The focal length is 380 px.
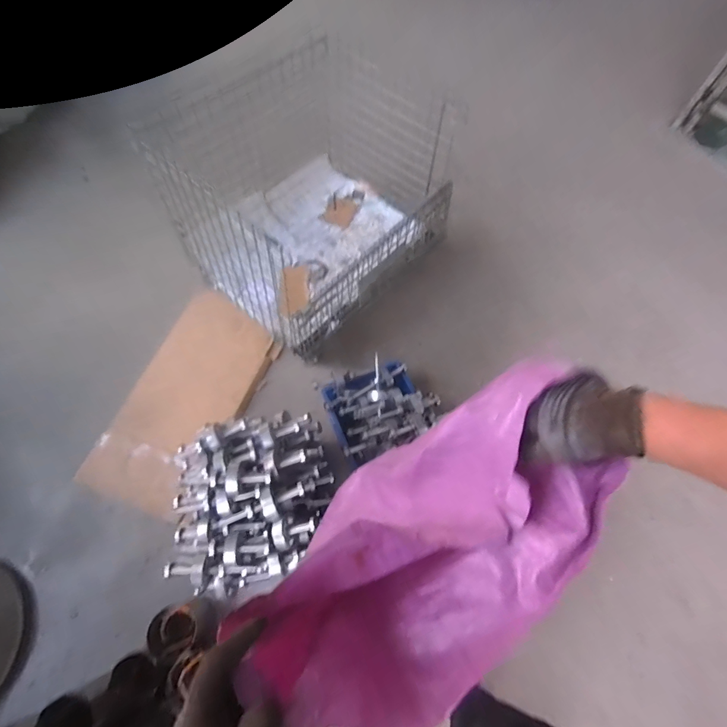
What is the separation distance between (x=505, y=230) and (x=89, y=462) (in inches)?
86.00

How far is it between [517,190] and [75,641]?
8.421 ft

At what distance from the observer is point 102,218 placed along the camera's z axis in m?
2.08

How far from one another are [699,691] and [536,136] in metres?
2.34

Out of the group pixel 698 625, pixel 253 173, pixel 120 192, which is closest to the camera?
pixel 698 625

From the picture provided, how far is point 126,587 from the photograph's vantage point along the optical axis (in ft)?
3.75

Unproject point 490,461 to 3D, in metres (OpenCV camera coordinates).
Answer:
(0.166, 0.129, 0.502)

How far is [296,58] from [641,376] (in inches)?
80.54

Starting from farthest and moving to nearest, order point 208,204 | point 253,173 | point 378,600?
point 253,173 → point 208,204 → point 378,600

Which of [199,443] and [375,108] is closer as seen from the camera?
[199,443]

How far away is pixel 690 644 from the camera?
113.3 centimetres

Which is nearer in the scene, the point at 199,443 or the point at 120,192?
the point at 199,443

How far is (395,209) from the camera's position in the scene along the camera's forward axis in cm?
163.6

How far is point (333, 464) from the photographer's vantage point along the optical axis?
1362 mm

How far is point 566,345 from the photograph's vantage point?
2.10m

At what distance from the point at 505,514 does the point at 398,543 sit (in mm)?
130

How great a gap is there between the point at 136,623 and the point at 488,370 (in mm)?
1454

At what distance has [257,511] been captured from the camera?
2.959 ft

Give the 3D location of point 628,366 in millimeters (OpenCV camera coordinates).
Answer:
(1321, 16, 1914)

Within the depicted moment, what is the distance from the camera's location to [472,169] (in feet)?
6.78

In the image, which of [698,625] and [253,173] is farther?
[253,173]

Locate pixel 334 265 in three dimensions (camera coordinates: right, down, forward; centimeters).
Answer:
(-11.6, -38.8, 151.2)

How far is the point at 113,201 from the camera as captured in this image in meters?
2.09
